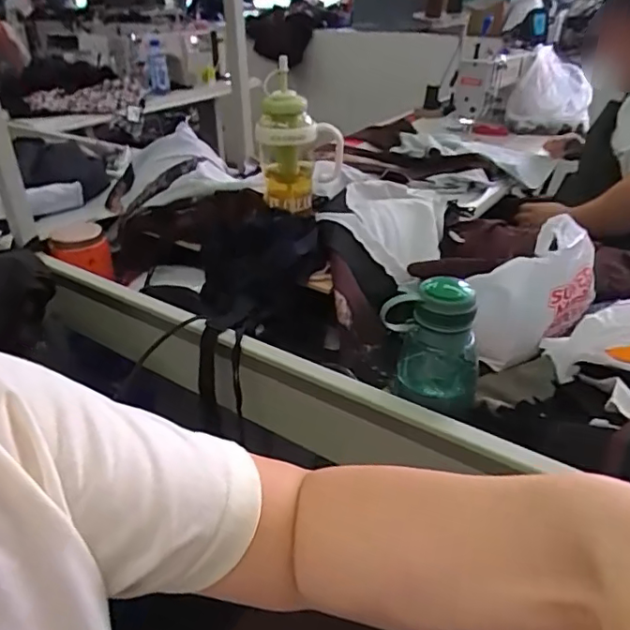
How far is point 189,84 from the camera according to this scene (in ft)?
7.07

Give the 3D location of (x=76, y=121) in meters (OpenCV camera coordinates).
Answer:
(-0.826, -0.670, 1.890)

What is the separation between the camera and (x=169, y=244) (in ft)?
3.28

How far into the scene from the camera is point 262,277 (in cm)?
86.8

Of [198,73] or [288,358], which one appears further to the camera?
[198,73]

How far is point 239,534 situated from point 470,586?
124 mm

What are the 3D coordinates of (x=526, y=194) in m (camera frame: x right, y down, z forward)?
(0.529, -0.301, 1.366)

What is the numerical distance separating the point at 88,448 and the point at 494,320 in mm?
644

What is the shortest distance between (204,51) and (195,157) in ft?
5.54

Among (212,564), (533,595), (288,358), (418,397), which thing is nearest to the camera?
(533,595)

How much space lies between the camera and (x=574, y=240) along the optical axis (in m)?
0.77

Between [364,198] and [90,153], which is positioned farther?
[90,153]

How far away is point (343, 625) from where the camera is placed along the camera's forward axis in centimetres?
60.4

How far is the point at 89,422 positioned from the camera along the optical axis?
0.26 metres

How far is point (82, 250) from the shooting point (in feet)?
3.14

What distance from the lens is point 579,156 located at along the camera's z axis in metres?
1.42

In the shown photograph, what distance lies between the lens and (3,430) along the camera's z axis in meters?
0.23

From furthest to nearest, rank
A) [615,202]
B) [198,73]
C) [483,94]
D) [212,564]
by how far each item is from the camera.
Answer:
1. [198,73]
2. [483,94]
3. [615,202]
4. [212,564]

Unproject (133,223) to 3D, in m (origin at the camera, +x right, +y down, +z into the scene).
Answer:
(-0.345, -0.174, 1.037)

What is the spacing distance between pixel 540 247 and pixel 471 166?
1.409 ft

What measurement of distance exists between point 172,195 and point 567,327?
2.336ft

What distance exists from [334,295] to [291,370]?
0.19 meters

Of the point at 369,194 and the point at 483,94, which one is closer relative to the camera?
the point at 369,194
